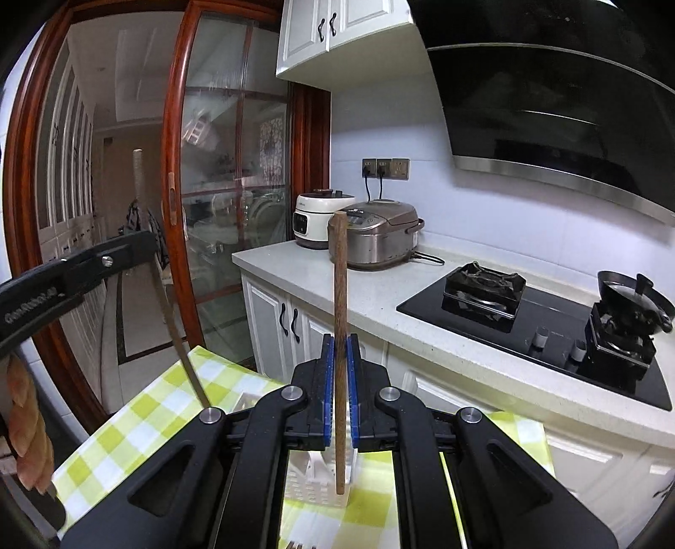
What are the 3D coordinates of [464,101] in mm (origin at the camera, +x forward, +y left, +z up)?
(594, -382, 543)

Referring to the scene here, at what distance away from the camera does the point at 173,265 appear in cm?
98.3

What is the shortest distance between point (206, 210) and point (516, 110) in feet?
4.154

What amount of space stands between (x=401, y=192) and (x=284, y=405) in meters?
1.136

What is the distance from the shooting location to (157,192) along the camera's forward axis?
3.946 meters

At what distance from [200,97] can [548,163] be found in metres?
1.373

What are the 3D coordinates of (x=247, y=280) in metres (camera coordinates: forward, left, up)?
(1.069, 0.396, -0.005)

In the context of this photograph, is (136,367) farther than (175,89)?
Yes

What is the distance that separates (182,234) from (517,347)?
1224 mm

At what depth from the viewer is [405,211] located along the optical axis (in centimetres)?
87.0

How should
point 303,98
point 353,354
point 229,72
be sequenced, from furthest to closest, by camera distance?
point 303,98, point 229,72, point 353,354

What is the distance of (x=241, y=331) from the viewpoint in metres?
1.399

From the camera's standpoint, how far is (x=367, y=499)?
0.266 m

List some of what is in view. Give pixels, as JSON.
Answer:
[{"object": "reddish-brown chopstick", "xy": [339, 287]}]

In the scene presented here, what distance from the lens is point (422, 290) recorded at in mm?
698

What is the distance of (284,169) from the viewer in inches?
52.02

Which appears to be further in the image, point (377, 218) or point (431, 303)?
point (377, 218)

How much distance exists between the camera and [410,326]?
0.541 metres
